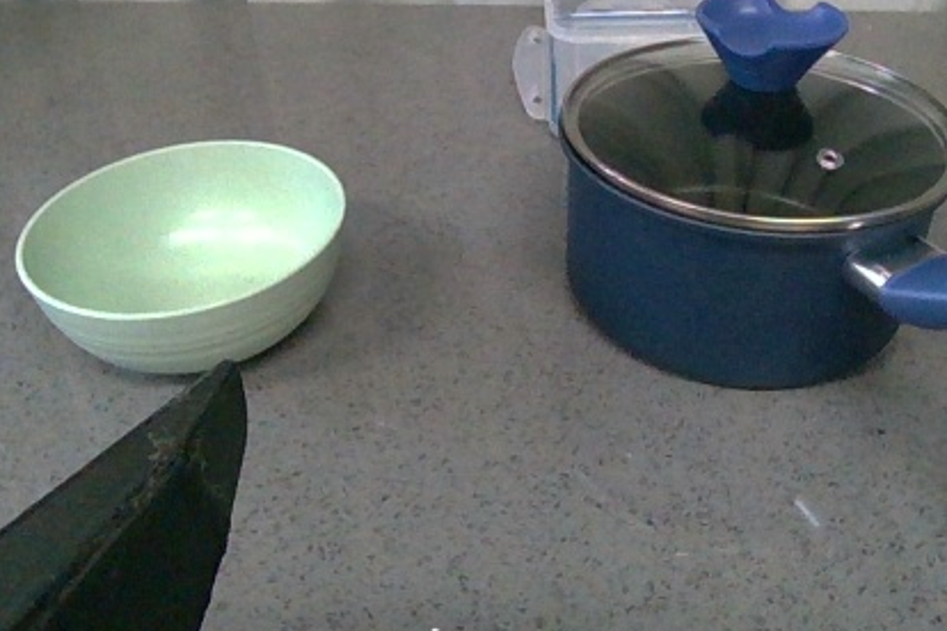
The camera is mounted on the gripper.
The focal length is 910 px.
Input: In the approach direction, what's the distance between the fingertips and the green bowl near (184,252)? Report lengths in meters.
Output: 0.284 m
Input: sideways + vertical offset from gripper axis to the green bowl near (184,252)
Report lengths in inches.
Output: Left 6.8 in, down 7.0 in
